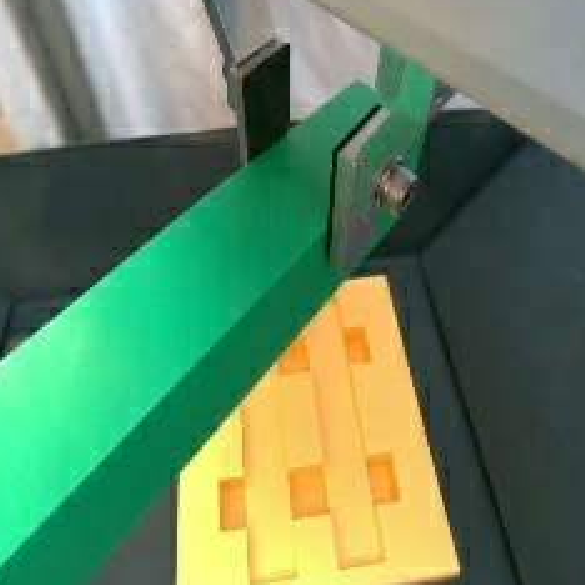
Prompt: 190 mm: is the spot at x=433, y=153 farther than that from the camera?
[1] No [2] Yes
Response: 2

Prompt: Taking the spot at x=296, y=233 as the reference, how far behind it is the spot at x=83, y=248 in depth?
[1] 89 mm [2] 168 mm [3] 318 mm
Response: 3

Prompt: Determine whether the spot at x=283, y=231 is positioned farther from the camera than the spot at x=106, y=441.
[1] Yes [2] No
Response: 1

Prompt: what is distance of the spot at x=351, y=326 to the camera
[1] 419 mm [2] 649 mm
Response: 1

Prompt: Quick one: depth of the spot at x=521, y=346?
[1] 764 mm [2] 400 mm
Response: 2

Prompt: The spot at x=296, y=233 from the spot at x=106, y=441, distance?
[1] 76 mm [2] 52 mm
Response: 1

